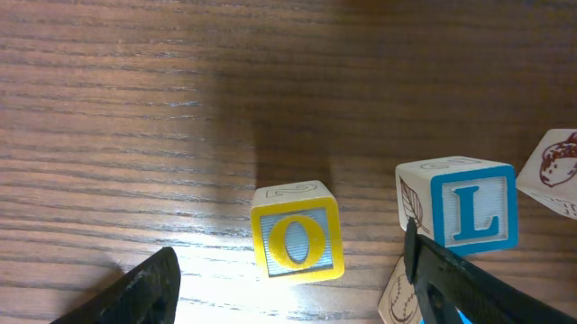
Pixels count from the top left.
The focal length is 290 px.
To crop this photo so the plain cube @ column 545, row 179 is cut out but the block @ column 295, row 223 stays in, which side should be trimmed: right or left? Right
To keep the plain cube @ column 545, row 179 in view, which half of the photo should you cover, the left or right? Left
